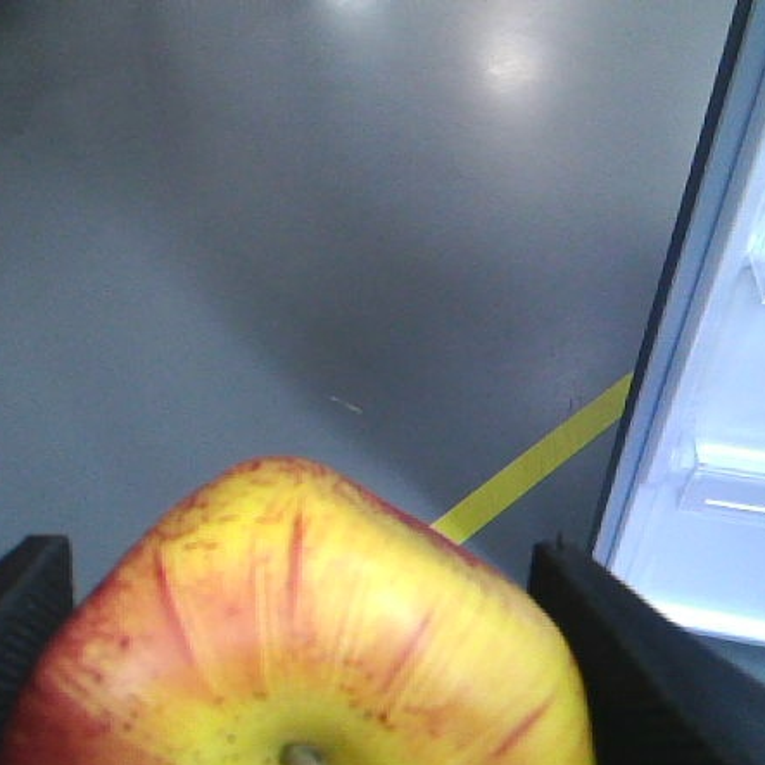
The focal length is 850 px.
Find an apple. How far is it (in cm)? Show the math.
Position in the image: (294, 657)
Opposite edges: (49, 643), (563, 643)
Size in pixels = 563 - 49 = 514 px
Real size ≈ 5.6 cm
Depth = focal length · real size / size in pixels = 850 · 5.6 / 514 = 9.3 cm
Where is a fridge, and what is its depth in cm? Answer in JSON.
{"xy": [727, 522], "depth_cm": 92.2}
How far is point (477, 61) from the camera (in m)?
2.349
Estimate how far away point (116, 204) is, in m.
2.028
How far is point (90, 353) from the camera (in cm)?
167.8
